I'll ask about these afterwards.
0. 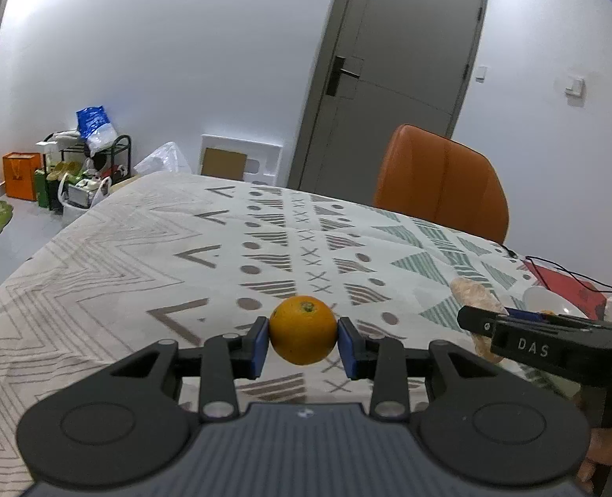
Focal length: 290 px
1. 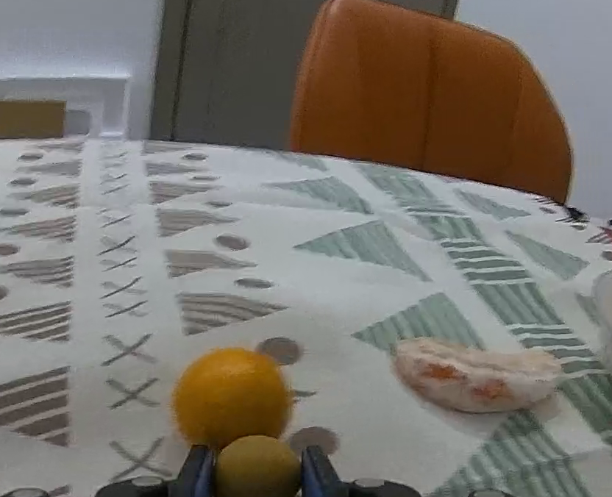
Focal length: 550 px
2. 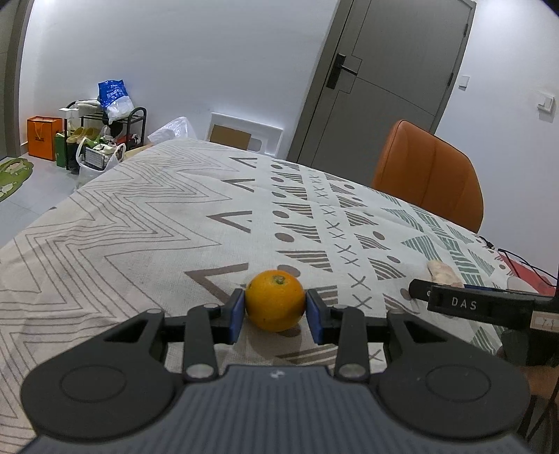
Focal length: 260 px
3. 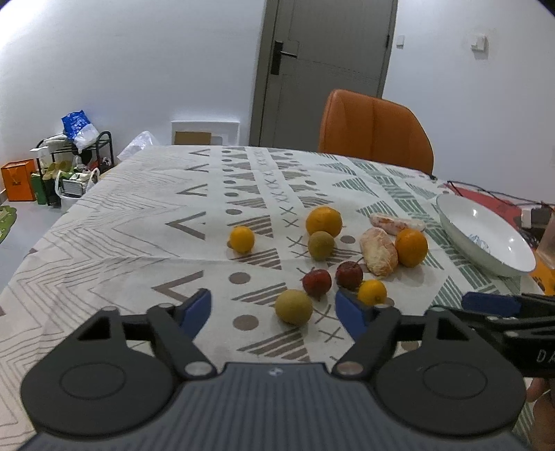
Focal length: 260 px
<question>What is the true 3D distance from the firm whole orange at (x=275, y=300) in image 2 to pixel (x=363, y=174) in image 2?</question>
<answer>approximately 1.697 meters</answer>
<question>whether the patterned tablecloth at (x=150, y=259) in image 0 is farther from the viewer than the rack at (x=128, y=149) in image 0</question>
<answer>no</answer>
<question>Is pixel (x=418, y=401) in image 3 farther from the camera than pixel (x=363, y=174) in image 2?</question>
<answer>no</answer>
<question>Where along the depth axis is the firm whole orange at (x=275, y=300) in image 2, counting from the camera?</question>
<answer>approximately 0.136 meters</answer>
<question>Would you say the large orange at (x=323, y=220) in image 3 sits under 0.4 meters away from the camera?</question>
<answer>yes</answer>
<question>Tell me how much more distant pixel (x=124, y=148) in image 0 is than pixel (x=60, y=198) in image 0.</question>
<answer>approximately 0.243 meters</answer>
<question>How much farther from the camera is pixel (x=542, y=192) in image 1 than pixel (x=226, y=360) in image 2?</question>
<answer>0.668 meters</answer>
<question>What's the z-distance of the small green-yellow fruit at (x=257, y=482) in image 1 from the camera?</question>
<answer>approximately 0.126 meters</answer>
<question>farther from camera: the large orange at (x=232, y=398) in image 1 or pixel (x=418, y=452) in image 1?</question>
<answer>pixel (x=418, y=452) in image 1</answer>
